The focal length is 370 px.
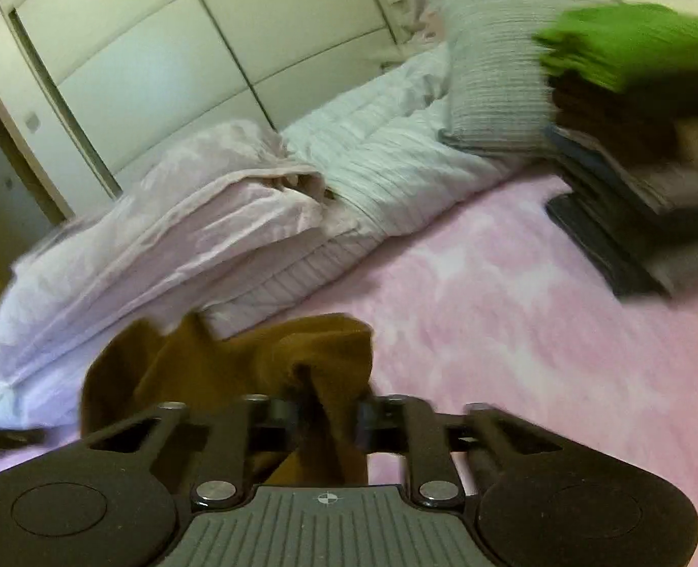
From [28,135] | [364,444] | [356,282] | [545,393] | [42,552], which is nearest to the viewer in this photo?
[42,552]

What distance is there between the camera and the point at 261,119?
1.74 m

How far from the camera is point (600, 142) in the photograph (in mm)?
351

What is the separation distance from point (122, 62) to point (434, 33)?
1.43 m

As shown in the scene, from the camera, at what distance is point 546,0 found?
0.47 metres

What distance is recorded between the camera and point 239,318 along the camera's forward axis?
0.53 m

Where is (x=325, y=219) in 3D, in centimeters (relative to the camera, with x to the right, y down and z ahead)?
(-3.2, -8.7, 51.5)

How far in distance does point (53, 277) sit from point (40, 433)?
32.8 centimetres

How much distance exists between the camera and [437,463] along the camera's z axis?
0.220 feet

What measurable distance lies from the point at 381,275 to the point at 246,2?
1.64 metres

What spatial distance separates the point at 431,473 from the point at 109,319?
0.56 meters

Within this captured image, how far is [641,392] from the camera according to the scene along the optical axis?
11.15 inches

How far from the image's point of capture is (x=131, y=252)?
1.544 feet

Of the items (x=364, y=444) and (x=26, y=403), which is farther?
(x=26, y=403)

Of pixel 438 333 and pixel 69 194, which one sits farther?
pixel 69 194

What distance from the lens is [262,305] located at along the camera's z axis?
0.53 meters

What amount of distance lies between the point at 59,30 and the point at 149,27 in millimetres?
502

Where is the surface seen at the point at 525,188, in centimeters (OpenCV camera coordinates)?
(29.8, -15.9, 58.2)

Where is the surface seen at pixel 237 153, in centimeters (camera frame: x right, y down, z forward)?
(-15.5, -18.6, 50.5)

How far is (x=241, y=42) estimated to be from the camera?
150.4 cm

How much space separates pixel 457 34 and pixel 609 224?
1.492 ft

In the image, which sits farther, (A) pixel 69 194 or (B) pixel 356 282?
(A) pixel 69 194

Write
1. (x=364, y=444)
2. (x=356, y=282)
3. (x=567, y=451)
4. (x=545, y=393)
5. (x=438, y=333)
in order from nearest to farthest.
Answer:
(x=567, y=451), (x=364, y=444), (x=545, y=393), (x=438, y=333), (x=356, y=282)
